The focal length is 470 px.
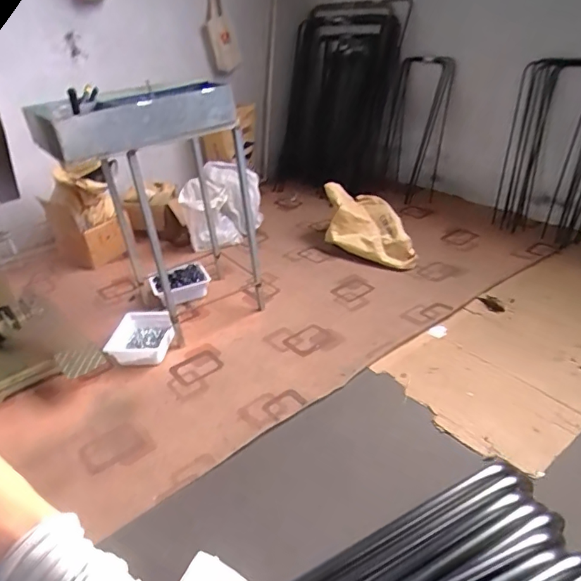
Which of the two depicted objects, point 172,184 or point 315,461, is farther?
point 172,184

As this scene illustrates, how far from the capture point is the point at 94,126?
137.5cm

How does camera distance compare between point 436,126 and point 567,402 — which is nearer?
point 567,402

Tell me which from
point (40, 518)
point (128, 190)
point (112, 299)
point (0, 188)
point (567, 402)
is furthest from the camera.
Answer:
point (128, 190)

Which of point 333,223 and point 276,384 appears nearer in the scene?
point 276,384

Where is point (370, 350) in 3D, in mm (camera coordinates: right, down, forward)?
(277, 209, 1643)

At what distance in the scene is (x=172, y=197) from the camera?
106.50 inches

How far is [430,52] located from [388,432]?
1.786 meters

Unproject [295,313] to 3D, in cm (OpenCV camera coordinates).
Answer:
(2.0, 9.9, 202.8)

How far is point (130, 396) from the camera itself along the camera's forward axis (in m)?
1.664

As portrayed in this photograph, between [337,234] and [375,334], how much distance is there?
0.786m

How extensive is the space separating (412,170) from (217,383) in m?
1.771

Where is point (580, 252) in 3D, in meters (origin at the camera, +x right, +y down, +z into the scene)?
(1.261, -0.164, 2.068)

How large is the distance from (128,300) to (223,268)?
480 mm

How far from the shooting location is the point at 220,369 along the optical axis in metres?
1.744

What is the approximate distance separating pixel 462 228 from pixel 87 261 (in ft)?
6.474

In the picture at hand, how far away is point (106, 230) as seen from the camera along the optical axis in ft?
8.144

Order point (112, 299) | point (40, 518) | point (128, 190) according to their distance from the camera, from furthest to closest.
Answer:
point (128, 190) > point (112, 299) > point (40, 518)

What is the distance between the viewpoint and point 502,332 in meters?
1.724

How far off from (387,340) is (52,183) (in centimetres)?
182.2

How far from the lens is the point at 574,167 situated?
2.438 metres

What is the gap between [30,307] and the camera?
1826 mm

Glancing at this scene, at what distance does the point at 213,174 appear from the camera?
266.0 cm
